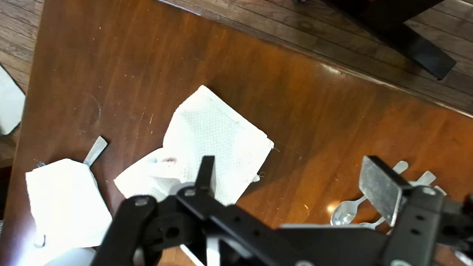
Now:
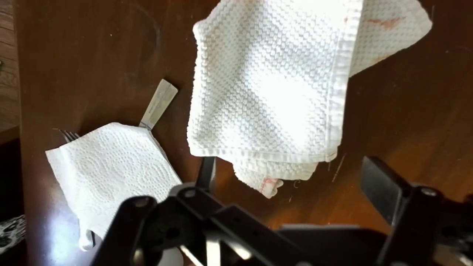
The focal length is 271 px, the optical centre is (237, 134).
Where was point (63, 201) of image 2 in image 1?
[29, 210]
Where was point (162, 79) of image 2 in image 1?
[99, 136]
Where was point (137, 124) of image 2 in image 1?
[82, 161]
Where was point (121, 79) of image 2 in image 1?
[77, 133]
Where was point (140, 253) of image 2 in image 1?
on the gripper
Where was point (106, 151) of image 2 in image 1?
[60, 176]
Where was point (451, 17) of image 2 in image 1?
[256, 118]
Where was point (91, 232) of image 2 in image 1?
[44, 235]
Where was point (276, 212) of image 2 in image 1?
hidden
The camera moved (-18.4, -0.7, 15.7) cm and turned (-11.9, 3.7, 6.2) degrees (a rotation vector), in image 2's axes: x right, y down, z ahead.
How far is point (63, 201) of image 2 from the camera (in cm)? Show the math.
Match in image 1: (29, 210)
Lens distortion: small
Corrected for the turn = (29, 210) rotated by (11.9, -3.7, -6.2) degrees = (17, 177)
Parallax in x = 17 − 63 = -46 px
Pixels from centre = 17 − 237 = -220 px
Depth = (focal length × move right − pixels from centre × move ahead) ÷ parallax = (271 × (-18.4) − (-220) × 15.7) ÷ (-46) = (-4986.4 − (-3454)) ÷ (-46) = -1532.4 ÷ (-46) = 33.3 cm
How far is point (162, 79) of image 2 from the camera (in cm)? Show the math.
Match in image 1: (99, 136)
Lens distortion: small
Corrected for the turn = (99, 136) rotated by (11.9, -3.7, -6.2) degrees = (72, 95)
Parallax in x = 72 − 162 = -90 px
Pixels from centre = 72 − 237 = -165 px
Depth = (focal length × move right − pixels from centre × move ahead) ÷ parallax = (271 × (-18.4) − (-165) × 15.7) ÷ (-90) = (-4986.4 − (-2590.5)) ÷ (-90) = -2395.9 ÷ (-90) = 26.6 cm
